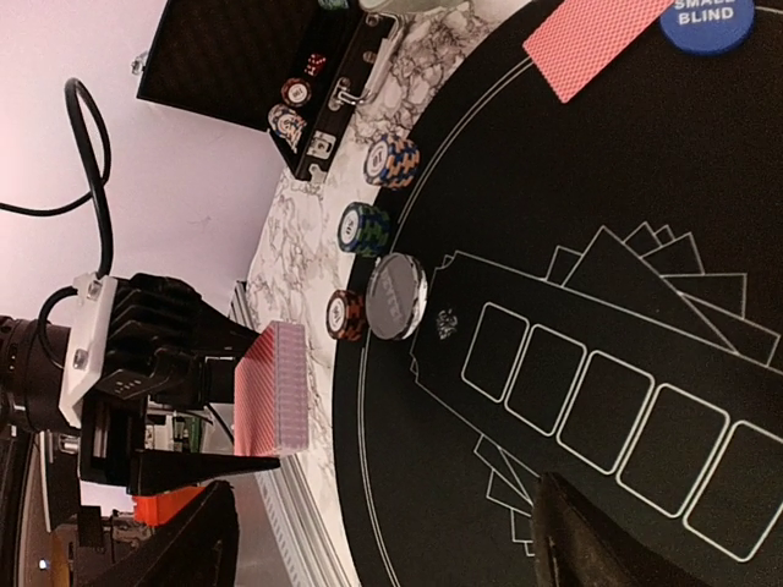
fingertips → the blue disc at (702, 27) = 21.8 cm
